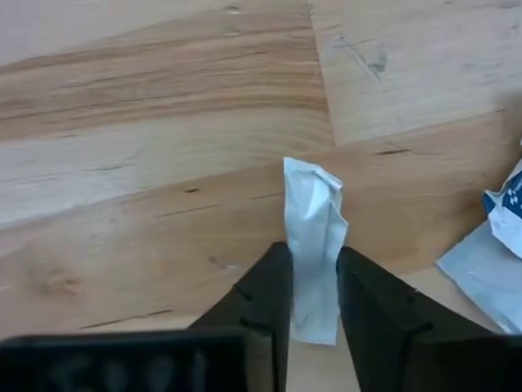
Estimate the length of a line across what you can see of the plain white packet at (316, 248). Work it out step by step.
True size ≈ 5.7 cm
Edge pixels: (315, 165), (319, 343)
Size in pixels = √((319 − 315)² + (343 − 165)²) = 178 px
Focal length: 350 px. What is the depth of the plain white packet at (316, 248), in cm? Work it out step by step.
Distance = focal length × true size / size in pixels = 350 × 5.7 / 178 = 11.2 cm
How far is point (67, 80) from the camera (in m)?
0.102
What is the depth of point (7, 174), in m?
0.110
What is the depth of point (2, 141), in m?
0.108
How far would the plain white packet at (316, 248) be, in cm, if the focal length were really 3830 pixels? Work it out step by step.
Distance = focal length × true size / size in pixels = 3830 × 5.7 / 178 = 122.6 cm
